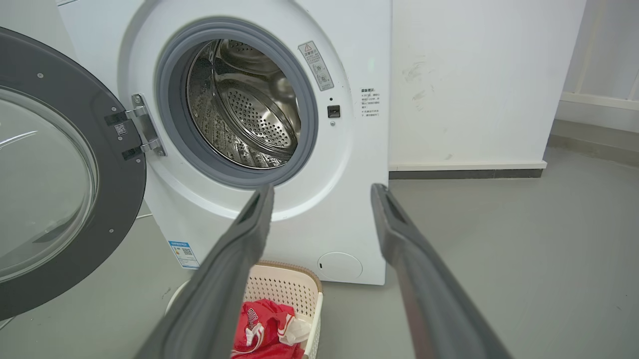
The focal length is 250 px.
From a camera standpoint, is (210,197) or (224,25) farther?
(210,197)

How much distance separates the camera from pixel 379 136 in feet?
1.444

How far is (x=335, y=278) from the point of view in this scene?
654mm

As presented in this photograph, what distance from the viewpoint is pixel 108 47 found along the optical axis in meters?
0.452

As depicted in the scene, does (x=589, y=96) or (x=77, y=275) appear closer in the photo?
(x=77, y=275)

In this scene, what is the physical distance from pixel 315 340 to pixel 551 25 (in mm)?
1173

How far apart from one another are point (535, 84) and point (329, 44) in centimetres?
92.0

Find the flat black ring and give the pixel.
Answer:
(74, 259)

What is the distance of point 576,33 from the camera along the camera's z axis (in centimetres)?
77.3

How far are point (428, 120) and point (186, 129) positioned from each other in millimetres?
866

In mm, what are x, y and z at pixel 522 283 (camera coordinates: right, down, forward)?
(536, 282, 622)

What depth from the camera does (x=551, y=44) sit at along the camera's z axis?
2.640 ft

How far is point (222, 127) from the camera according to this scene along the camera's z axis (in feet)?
2.763

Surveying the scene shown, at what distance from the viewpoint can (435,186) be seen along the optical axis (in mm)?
1058

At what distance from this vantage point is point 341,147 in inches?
19.00

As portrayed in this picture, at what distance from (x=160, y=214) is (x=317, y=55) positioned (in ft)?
1.878

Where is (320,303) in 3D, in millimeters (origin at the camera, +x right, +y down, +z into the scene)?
(6, 242, 463)

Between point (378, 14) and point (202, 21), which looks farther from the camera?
point (202, 21)
